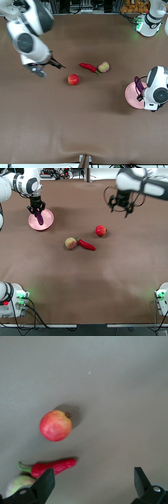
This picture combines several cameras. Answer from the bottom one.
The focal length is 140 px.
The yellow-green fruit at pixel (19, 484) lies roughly 323mm from the fingertips.
